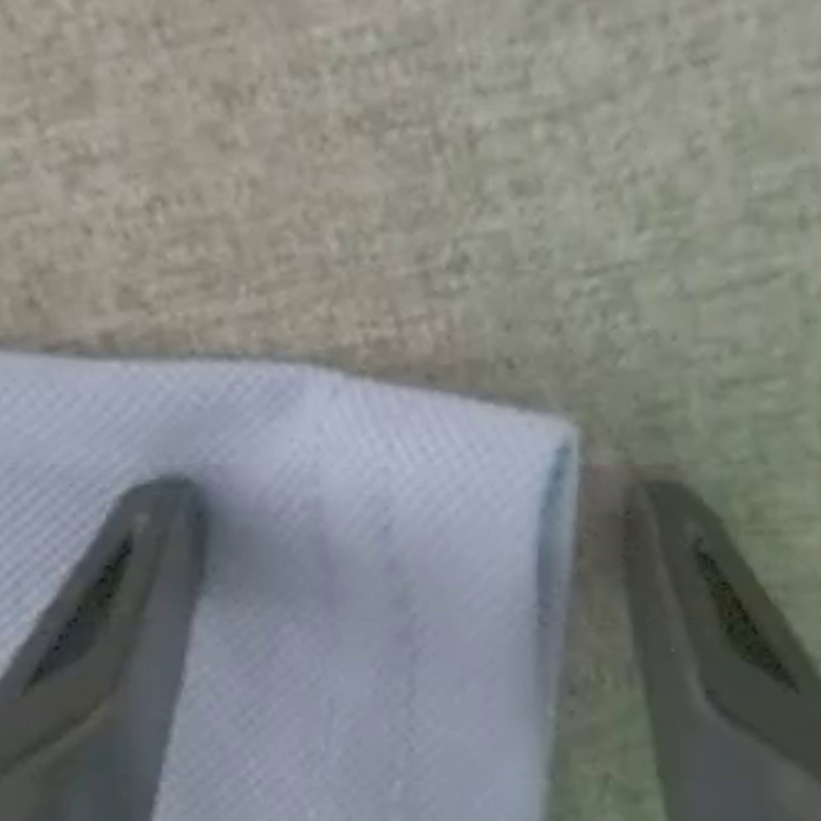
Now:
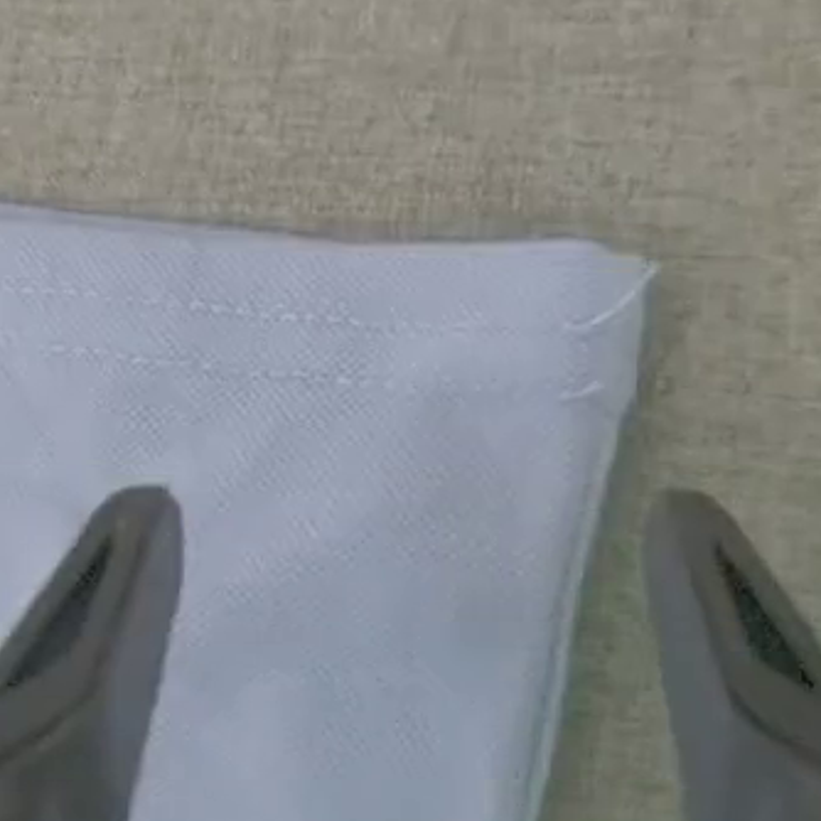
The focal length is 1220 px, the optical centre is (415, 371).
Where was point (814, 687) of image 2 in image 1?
on the gripper
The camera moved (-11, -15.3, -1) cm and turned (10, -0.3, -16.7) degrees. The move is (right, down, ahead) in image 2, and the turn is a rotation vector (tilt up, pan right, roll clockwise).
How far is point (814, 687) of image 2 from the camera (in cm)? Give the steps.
Same point in image 1: it moves with the camera, so can't triangulate
Depth by eye: about 8.7 cm
